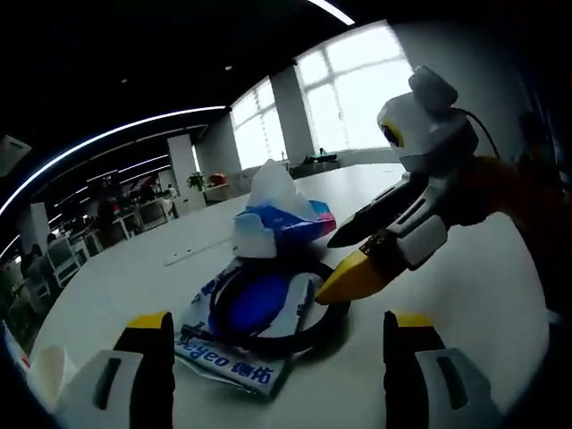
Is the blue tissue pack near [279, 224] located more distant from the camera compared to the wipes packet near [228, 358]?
Yes.
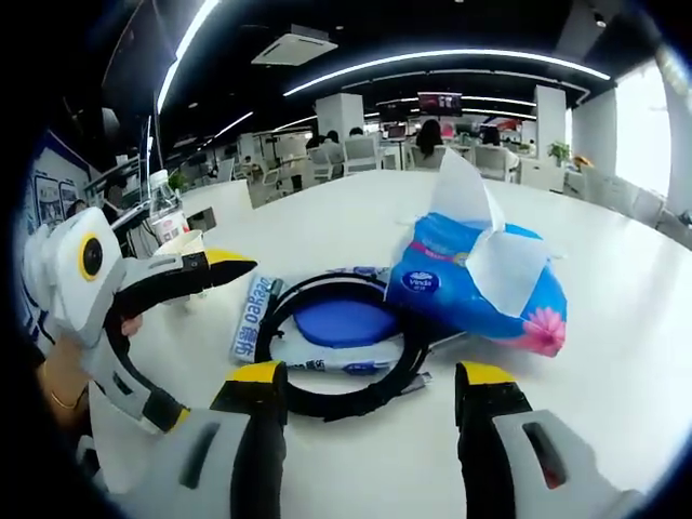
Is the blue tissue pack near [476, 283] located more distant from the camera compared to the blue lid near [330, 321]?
No.
